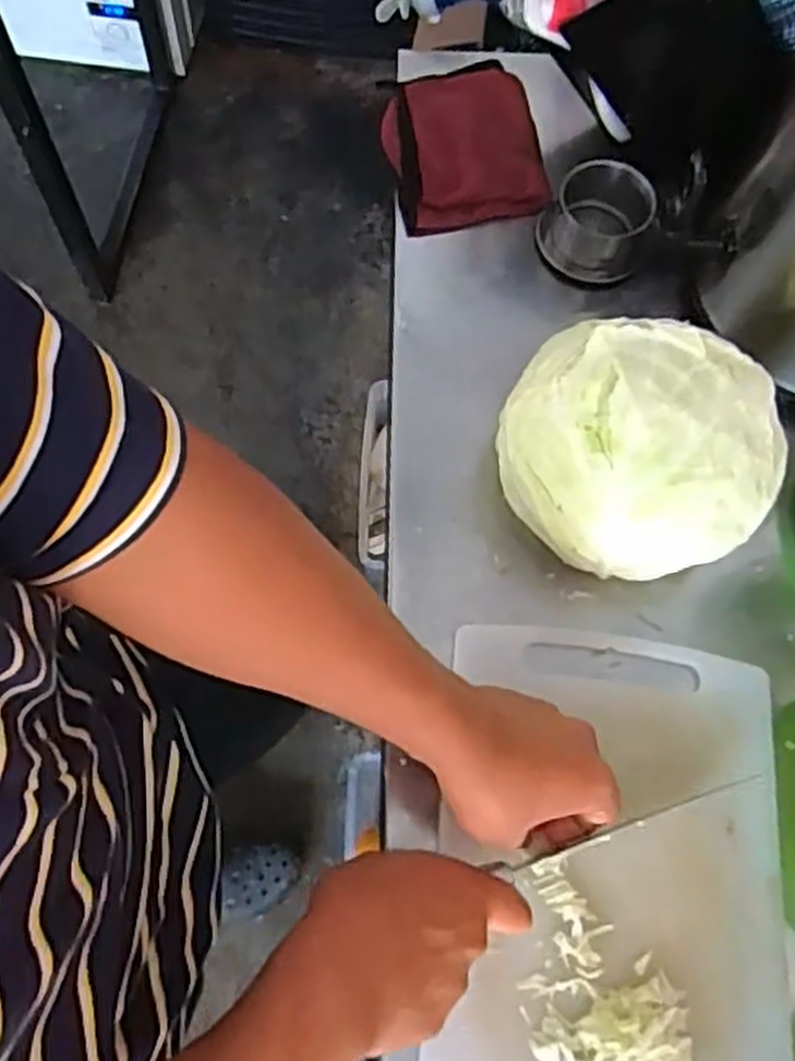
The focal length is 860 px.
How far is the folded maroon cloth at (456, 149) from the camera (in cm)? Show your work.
Opposite edges: (442, 74), (482, 226)
Actual size ≈ 13.8 cm
Size in the image = √((482 - 442)² + (226 - 74)²) = 157 px
Depth = focal length · actual size / size in the image = 860 · 13.8 / 157 = 75.6 cm
